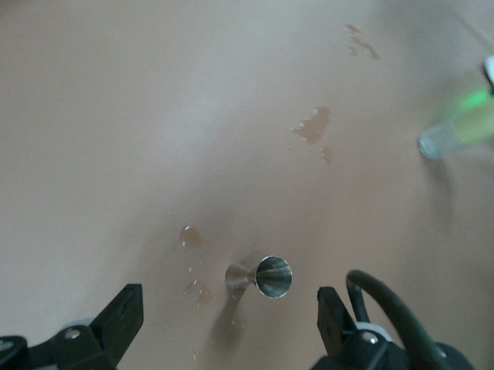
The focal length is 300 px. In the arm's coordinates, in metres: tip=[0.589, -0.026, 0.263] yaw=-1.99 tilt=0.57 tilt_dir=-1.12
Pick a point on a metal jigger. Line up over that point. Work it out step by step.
Metal jigger: at (272, 275)
Spot straight below the gripper: (167, 297)
Gap right in the image ≈ 0.111 m
Gap up in the image ≈ 0.023 m
Image right, in the arm's axes = (cos(yaw), sin(yaw)) = (cos(-1.99), sin(-1.99)) = (-0.407, -0.913)
Image up, in the arm's axes = (-sin(yaw), cos(yaw)) = (0.913, -0.407)
Move = gap right × image right + gap up × image up = 0.111 × (-0.407, -0.913) + 0.023 × (0.913, -0.407) = (-0.024, -0.111) m
Target = tip + move = (0.589, -0.026) + (-0.024, -0.111) = (0.565, -0.137) m
Distance to move = √((-0.024)² + (-0.111)²) = 0.114 m
Lined up already (within 0.02 m)? 0.114 ≥ 0.02, so no
